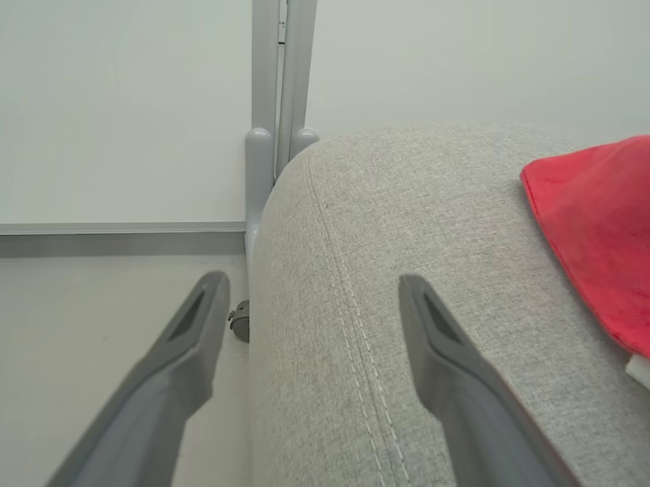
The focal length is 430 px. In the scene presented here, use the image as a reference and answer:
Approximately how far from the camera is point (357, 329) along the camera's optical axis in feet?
0.63

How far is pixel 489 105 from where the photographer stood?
0.65 metres

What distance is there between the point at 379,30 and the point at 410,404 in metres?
0.53

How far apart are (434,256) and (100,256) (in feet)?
2.12

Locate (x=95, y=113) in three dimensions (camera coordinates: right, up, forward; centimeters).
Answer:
(-30.9, 17.4, 54.9)

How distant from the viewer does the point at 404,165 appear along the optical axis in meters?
0.29

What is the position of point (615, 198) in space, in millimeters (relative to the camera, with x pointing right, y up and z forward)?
(110, 17, 167)

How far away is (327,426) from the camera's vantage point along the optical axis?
171 mm

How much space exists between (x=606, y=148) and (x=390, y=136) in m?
0.15

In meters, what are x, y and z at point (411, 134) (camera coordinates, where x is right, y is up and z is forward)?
(0.065, 0.082, 0.329)

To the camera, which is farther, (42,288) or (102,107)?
(42,288)

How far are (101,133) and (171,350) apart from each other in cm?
58.3

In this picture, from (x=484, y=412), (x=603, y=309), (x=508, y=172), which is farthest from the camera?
(x=508, y=172)

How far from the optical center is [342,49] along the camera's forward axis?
1.853ft

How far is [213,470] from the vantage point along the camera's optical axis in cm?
43.9

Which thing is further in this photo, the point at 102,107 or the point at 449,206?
the point at 102,107

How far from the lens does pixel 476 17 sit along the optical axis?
1.880 feet

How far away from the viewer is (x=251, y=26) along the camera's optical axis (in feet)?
1.74

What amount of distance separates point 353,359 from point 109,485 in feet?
0.44

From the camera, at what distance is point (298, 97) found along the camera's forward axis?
1.936 feet

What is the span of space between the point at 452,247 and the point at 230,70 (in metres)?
0.45

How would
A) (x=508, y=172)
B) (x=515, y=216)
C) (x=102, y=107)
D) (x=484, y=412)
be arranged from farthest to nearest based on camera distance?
(x=102, y=107), (x=508, y=172), (x=515, y=216), (x=484, y=412)

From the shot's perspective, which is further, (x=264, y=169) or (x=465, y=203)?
(x=264, y=169)
